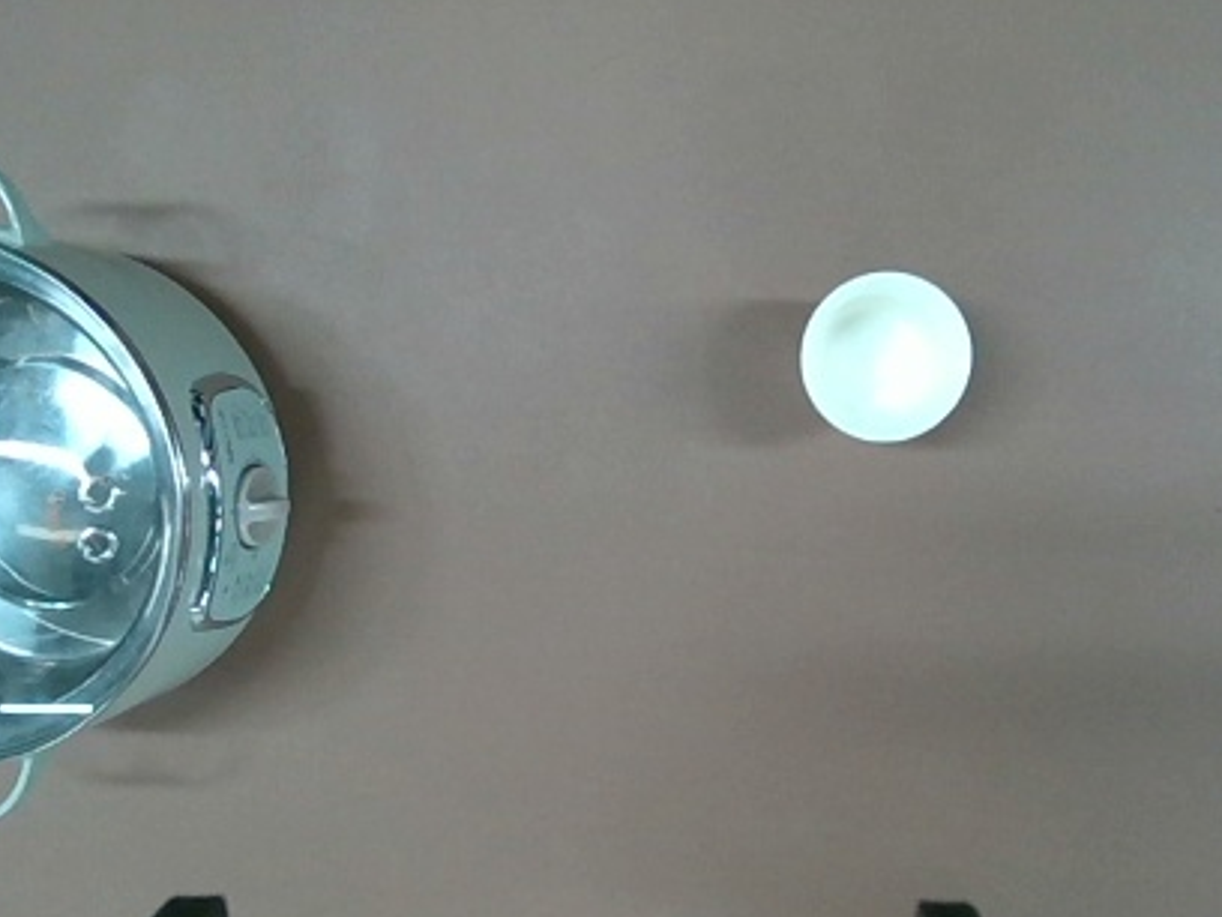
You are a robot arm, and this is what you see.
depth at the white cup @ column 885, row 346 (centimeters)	55
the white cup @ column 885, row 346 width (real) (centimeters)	8
